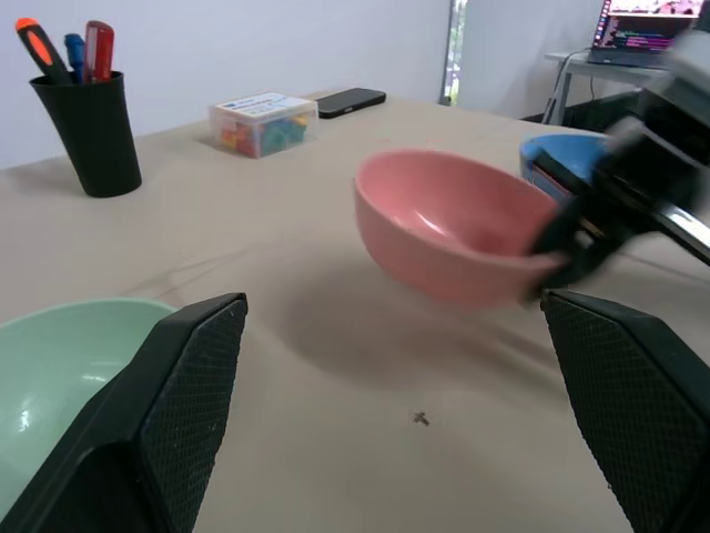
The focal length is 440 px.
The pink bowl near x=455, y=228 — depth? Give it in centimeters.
The camera is 32.9 cm from the pink bowl near x=455, y=228.
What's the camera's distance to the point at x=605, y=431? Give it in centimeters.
It's 7.7 cm away.
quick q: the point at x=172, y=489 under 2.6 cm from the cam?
No
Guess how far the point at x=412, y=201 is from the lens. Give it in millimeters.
It's 322 mm away.
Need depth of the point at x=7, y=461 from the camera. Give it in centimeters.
About 21.4 cm from the camera.
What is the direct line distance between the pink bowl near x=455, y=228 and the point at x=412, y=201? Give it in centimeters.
Close to 3.9 cm.
